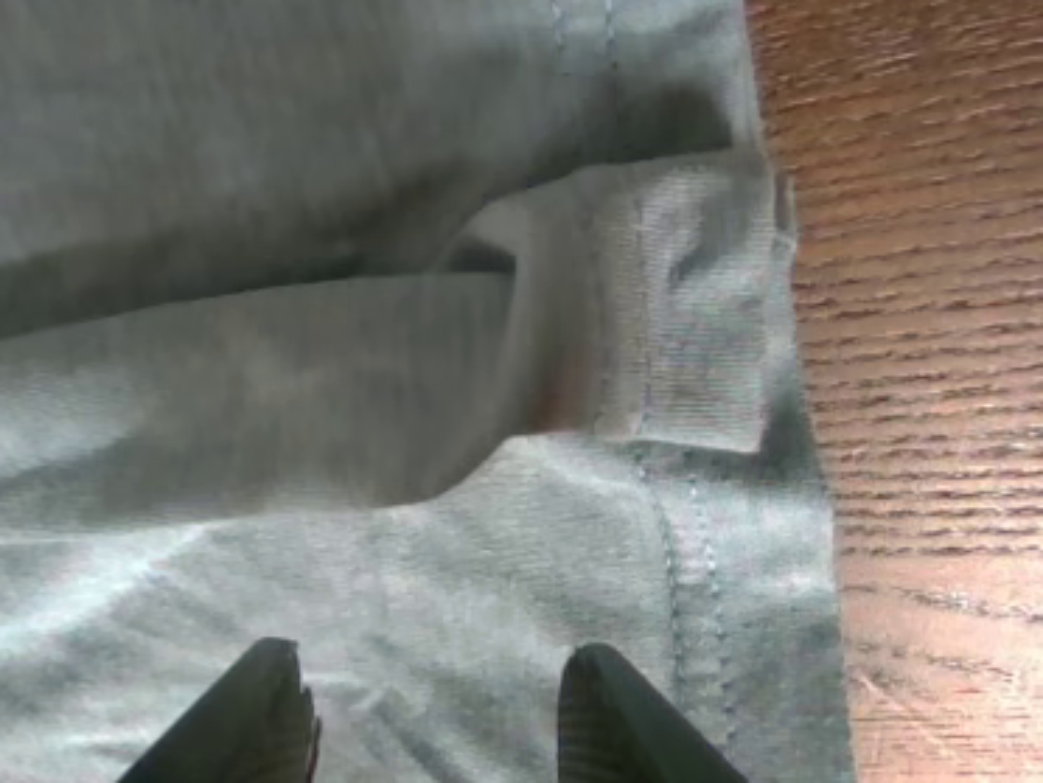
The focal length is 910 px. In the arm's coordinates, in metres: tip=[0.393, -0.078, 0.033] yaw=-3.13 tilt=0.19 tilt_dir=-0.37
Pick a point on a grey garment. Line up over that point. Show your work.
Grey garment: at (166, 214)
Spot straight below the gripper: (477, 506)
Offset right in the image ≈ -0.045 m
Offset up in the image ≈ 0.040 m
Image right, in the arm's axes = (cos(yaw), sin(yaw)) = (cos(-3.13), sin(-3.13)) = (-1.000, -0.012)
Image up, in the arm's axes = (-sin(yaw), cos(yaw)) = (0.012, -1.000)
Move = offset right * image right + offset up * image up = -0.045 * (-1.000, -0.012) + 0.040 * (0.012, -1.000) = (0.045, -0.039) m
Goal = tip + move = (0.393, -0.078) + (0.045, -0.039) = (0.438, -0.117) m
Length of the move = sqrt(0.045^2 + (-0.039)^2) = 0.060 m
Lined up to begin with (within 0.02 m)? 0.060 >= 0.02, so no
